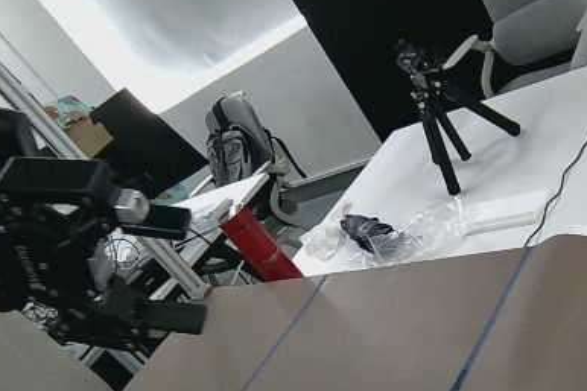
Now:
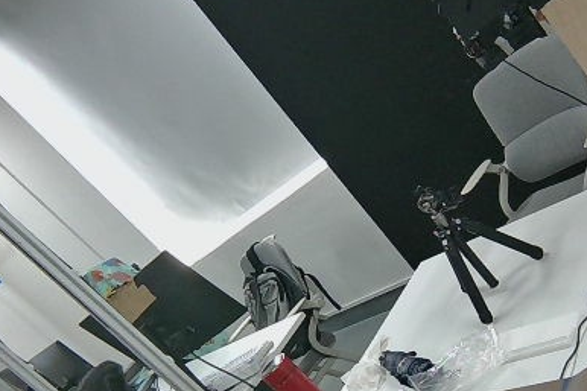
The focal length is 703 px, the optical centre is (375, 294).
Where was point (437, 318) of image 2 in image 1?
[403, 188]
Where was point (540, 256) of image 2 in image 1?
[517, 132]
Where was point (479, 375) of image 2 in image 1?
[441, 243]
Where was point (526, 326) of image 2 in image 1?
[494, 200]
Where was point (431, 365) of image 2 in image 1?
[392, 230]
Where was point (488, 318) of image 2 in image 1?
[456, 189]
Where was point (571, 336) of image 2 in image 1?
[537, 213]
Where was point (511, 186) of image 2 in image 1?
[495, 67]
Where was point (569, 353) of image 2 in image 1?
[534, 229]
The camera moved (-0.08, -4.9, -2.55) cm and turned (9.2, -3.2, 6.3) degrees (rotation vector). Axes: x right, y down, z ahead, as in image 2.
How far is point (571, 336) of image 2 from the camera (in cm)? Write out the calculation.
Match in image 1: (537, 213)
Lens distortion: small
Without the rotation = (537, 213) rotated by (-9.2, 3.2, -6.3) degrees = (574, 306)
Shift in y = 306 − 336 = -30 px
Pixels from centre = 306 − 294 = 12 px
Depth = (focal length × move down − pixels from centre × move ahead) / shift = (703 × (-4.9) − 12 × (-2.55)) / (-30) = (-3444.7 − (-30.6)) / (-30) = -3414.1 / (-30) = 113.8 cm
